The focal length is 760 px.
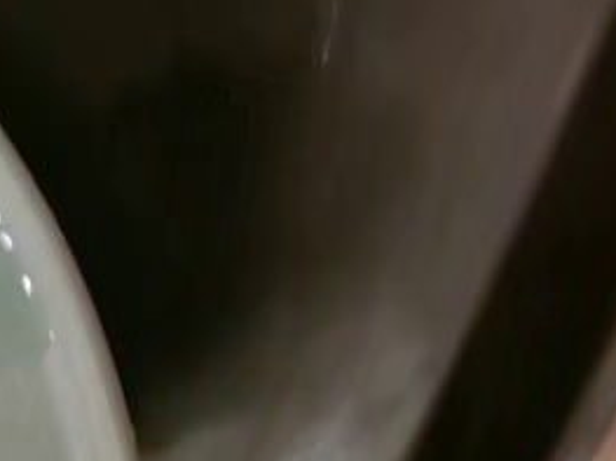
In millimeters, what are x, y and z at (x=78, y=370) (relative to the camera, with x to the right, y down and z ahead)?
(-34, 21, 108)

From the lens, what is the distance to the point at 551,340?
0.381ft

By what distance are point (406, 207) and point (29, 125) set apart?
54 mm

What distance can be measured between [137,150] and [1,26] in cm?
2.6

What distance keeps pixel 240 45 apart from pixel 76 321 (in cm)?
4.6

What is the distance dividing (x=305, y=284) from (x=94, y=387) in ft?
0.114

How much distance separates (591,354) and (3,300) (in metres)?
0.084

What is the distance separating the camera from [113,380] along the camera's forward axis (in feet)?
0.363

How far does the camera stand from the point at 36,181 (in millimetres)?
105

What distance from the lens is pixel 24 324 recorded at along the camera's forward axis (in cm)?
10.5

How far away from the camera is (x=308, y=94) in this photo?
0.354 ft

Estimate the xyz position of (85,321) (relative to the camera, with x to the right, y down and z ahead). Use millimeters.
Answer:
(-33, 13, 108)

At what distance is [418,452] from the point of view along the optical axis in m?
0.116

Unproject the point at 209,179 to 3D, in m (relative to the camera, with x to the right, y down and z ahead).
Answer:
(-0.014, -0.007, 0.107)

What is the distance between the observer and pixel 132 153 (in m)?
0.106

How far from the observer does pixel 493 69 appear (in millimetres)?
111

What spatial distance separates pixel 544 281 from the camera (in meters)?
0.115
